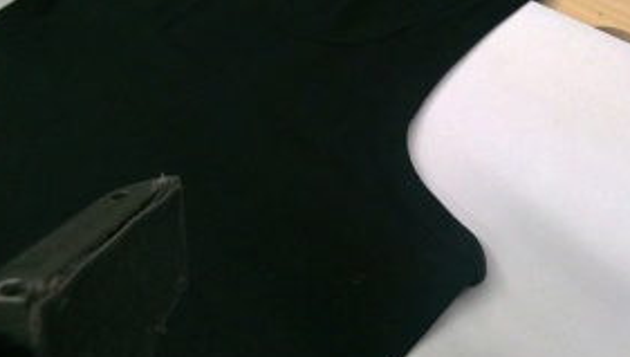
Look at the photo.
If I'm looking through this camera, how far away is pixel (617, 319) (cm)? The depth is 19.6cm.
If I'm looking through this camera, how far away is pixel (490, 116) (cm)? The depth is 26.7cm.
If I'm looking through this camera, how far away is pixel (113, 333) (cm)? The depth is 7.1cm.
